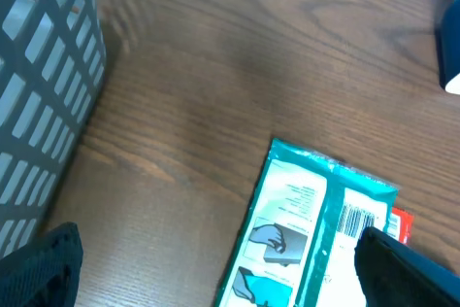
Determine if the packet at 319,200 is positioned left of the end effector. Answer yes or no.
no
What distance along the pointing axis separates the jaws from the packet at 319,200? Tell me briefly.
17.6 centimeters forward.
Does the barcode at 355,218 lie closer than 50 centimeters to the tips of the claw? Answer yes or no.
yes
